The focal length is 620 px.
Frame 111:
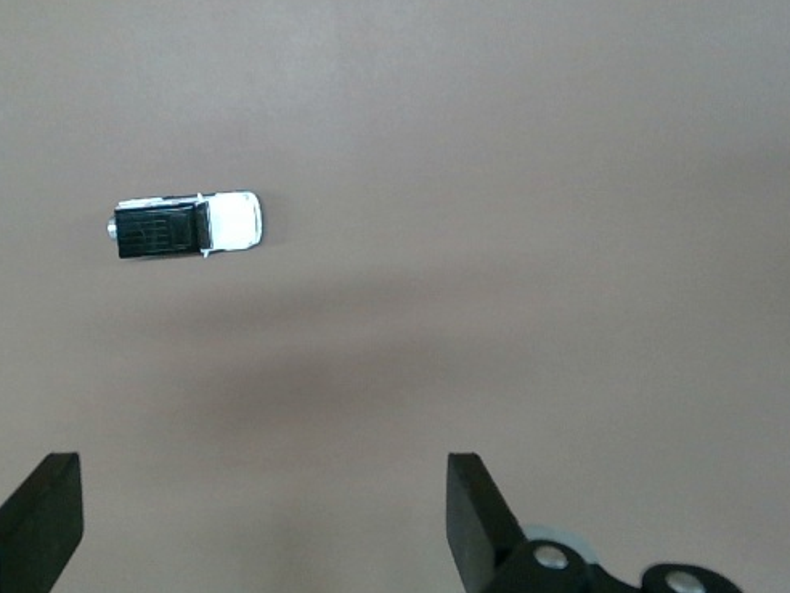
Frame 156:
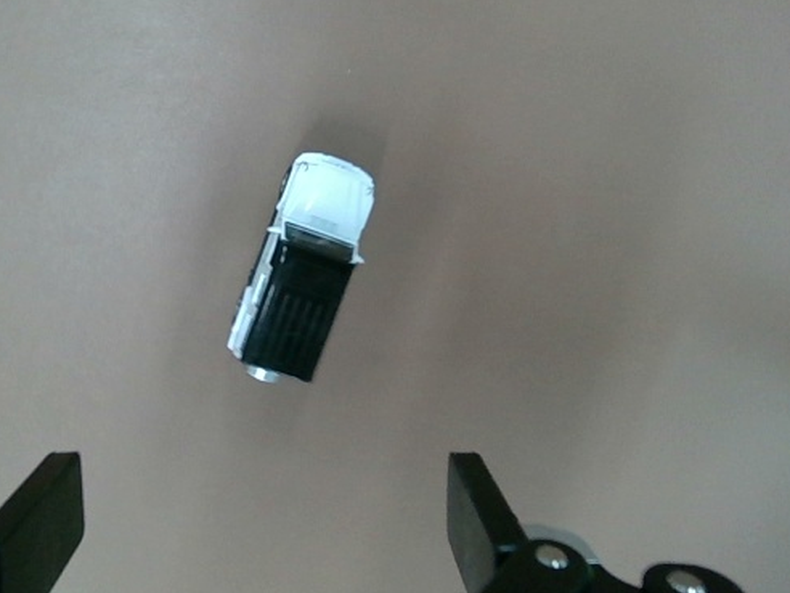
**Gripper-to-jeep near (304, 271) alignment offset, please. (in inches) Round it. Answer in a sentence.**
Lining the jaws up with the jeep near (304, 271) requires a translation of 0 in right and 1 in up.

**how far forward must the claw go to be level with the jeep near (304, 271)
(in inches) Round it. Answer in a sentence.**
Along the gripper's pointing direction, the jeep near (304, 271) lies ahead of the fingertips by 7 in.

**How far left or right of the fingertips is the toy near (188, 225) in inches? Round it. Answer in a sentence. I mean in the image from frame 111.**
The lateral move that lines the hand up with the toy near (188, 225) is 4 in left.

